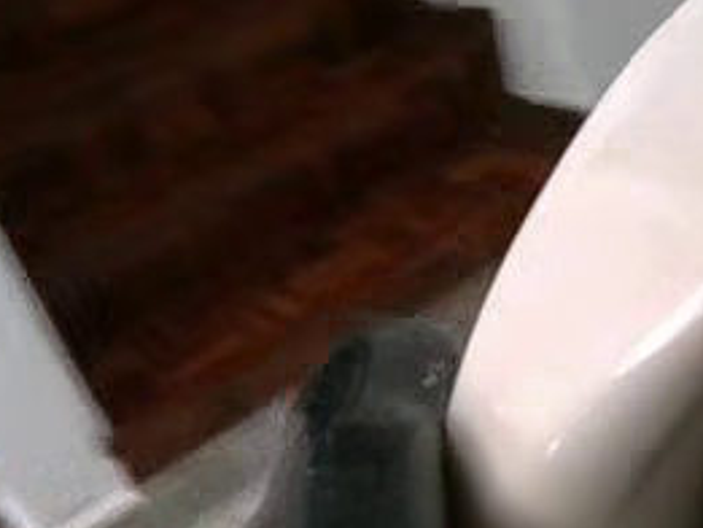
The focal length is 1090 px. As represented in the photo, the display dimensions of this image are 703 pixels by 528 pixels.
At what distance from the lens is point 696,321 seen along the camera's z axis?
58 mm

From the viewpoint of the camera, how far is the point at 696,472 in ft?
0.209

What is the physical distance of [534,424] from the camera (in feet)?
0.212

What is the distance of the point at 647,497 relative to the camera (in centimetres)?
6.3

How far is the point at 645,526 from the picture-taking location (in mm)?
64

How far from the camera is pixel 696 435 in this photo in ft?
0.204
